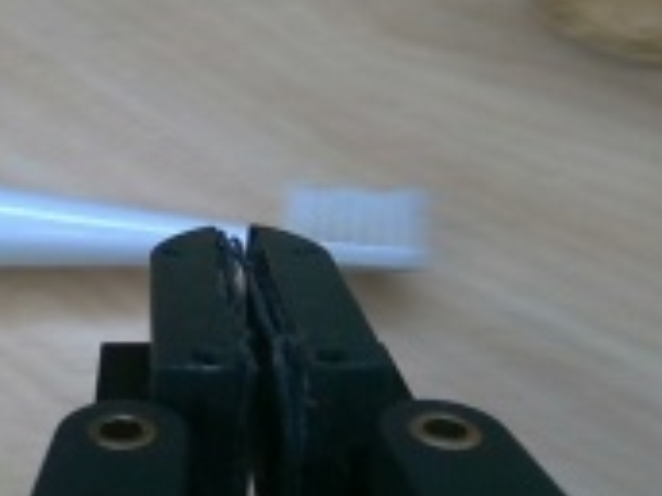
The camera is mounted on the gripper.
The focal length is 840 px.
| the spot at pixel (9, 140) camera depth | 17 centimeters |
| the spot at pixel (444, 232) camera depth | 16 centimeters |
| closest between the spot at pixel (63, 401) and the spot at pixel (128, 474) | the spot at pixel (128, 474) |
